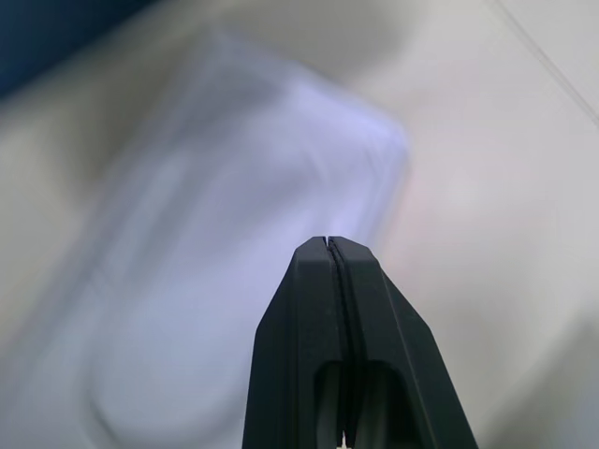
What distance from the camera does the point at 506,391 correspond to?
6.09 inches

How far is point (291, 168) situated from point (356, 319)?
9.9 cm

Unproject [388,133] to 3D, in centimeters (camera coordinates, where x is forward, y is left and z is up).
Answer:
(16.5, -4.2, 4.1)

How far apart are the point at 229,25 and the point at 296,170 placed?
73mm

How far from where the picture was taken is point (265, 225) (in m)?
0.145

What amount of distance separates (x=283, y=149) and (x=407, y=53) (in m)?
0.084

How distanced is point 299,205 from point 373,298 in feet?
0.286

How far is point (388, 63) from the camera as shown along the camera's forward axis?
6.91 inches

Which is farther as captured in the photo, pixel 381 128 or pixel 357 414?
pixel 381 128

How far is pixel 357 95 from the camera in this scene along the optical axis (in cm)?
16.7

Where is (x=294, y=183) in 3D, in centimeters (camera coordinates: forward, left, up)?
(15.2, 0.0, 1.7)

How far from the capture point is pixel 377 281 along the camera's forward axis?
70 millimetres

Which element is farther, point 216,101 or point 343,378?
point 216,101

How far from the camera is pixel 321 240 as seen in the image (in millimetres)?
91

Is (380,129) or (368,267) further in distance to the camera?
(380,129)

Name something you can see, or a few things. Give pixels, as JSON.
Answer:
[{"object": "blurred white tray", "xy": [234, 281]}]

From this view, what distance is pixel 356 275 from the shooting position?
71mm

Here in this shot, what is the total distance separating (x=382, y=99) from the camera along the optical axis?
16.9 cm
